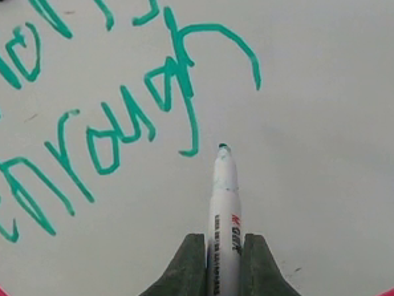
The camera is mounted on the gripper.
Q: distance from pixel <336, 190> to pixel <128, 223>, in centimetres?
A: 11.5 cm
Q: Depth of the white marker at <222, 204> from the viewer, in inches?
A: 5.9 in
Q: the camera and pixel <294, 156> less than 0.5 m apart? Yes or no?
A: yes
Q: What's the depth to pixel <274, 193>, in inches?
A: 10.9 in
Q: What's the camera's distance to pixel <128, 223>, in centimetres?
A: 29.1 cm
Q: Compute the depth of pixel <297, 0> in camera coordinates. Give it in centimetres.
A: 24.6 cm
